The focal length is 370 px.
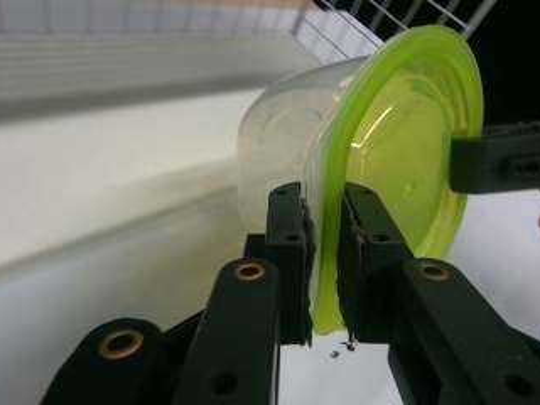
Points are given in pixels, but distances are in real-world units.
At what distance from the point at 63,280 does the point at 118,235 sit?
3.1cm

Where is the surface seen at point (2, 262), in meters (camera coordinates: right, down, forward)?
(-0.108, 0.024, 0.151)

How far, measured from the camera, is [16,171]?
0.177 metres

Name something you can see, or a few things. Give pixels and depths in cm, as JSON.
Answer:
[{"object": "tub", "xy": [400, 144], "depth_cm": 14.4}]

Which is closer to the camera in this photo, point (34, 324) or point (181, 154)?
point (34, 324)

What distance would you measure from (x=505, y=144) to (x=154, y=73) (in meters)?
0.222

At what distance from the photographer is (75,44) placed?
24.9 cm

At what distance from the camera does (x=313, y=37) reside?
378mm

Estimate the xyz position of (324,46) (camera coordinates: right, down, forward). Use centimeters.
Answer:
(5.6, -16.0, 37.2)

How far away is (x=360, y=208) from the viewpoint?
90 mm

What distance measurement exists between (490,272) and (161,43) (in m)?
0.313

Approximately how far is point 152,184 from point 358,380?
150 mm

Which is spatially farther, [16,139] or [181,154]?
[181,154]

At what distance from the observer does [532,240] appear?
330 mm

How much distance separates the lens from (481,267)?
279 millimetres

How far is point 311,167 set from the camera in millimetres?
105

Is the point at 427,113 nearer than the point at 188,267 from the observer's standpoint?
Yes

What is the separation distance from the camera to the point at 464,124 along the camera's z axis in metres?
0.155
